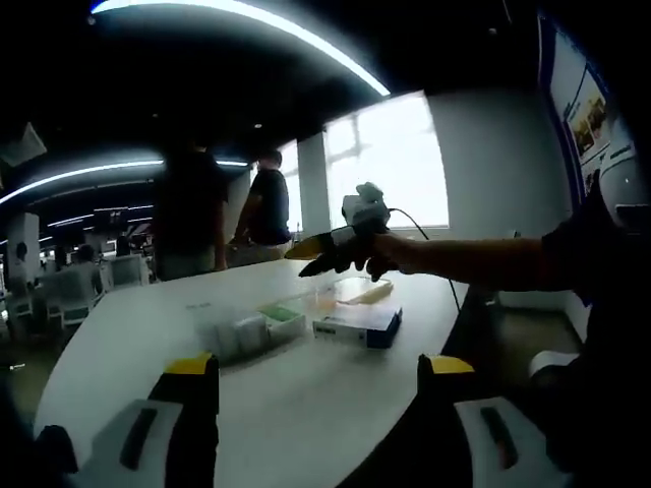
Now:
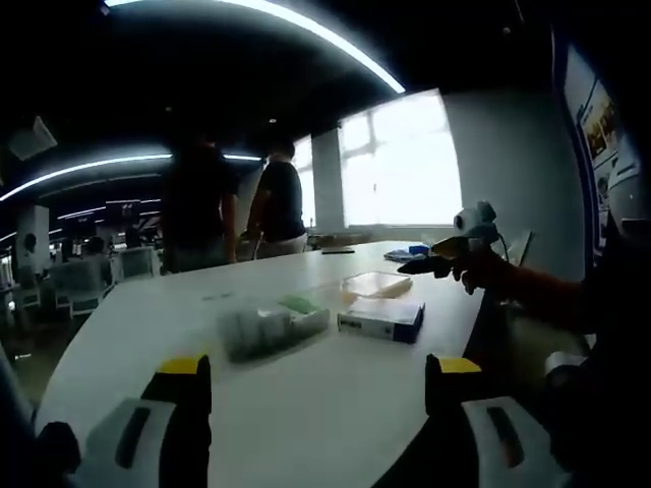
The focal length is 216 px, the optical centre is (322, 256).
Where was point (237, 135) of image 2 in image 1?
[224, 141]
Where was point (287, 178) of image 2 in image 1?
[274, 185]
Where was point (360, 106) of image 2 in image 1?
[345, 109]
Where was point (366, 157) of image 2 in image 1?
[351, 160]
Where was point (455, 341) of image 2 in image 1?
[432, 345]
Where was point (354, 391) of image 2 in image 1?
[325, 397]
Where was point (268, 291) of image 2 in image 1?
[250, 298]
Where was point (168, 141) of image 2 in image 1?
[158, 147]
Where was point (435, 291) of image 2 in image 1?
[417, 294]
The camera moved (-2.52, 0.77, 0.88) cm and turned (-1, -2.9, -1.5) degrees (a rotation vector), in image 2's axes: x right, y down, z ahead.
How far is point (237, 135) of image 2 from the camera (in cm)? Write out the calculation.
Match in image 1: (224, 141)
Lens distortion: too large to triangulate
Depth by eye: about 345.8 cm
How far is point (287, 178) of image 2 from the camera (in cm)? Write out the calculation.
Match in image 1: (274, 185)
Lens distortion: small
With the camera's turn undone = (274, 185) rotated by (1, 2.9, 1.5) degrees = (287, 180)
Parallax in y = 180 - 178 = 2 px, too small to triangulate
Depth by eye: about 145.4 cm
